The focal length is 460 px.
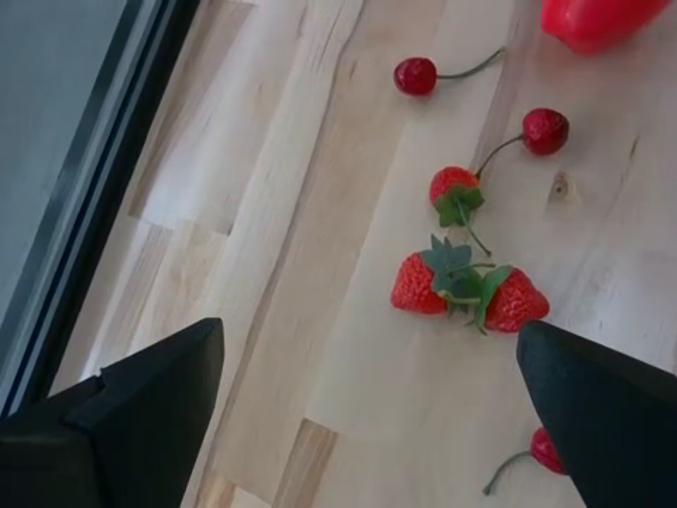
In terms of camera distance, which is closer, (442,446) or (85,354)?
(442,446)

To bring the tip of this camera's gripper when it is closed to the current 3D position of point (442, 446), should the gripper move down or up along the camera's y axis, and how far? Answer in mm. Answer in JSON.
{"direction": "down", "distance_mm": 80}

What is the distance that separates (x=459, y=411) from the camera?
0.24m

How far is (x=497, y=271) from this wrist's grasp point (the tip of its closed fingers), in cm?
12.9

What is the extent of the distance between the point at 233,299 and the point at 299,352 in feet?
0.18

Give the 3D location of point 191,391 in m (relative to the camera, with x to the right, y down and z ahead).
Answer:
(-0.028, 0.026, 0.087)

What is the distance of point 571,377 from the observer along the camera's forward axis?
0.283 ft

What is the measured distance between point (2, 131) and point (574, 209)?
2.12m

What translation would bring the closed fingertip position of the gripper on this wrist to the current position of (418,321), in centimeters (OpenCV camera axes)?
(3.5, 1.7, 14.2)

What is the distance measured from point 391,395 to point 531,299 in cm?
9.0

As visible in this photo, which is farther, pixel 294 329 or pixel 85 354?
pixel 85 354

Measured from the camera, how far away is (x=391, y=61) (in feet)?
0.94

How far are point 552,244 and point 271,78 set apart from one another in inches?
8.15

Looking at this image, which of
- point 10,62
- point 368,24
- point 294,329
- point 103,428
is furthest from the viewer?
point 10,62

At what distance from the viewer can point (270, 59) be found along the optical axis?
0.31m

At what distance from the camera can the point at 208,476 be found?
0.893 ft

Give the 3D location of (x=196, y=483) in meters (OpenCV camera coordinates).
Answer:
(-0.086, 0.140, 0.274)

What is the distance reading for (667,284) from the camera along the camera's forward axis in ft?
0.72

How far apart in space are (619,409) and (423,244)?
187mm

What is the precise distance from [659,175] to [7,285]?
190.3 centimetres

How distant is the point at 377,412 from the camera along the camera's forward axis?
0.25 metres

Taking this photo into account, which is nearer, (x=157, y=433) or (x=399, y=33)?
(x=157, y=433)

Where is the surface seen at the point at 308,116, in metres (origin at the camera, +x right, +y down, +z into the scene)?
(-0.020, -0.089, 0.296)

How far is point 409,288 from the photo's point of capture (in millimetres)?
230

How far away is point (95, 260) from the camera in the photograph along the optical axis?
325 millimetres

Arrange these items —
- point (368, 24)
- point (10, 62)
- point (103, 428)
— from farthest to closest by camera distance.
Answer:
1. point (10, 62)
2. point (368, 24)
3. point (103, 428)

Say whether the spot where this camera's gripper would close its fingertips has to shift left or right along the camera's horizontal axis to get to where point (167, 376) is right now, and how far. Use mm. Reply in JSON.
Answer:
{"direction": "left", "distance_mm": 37}
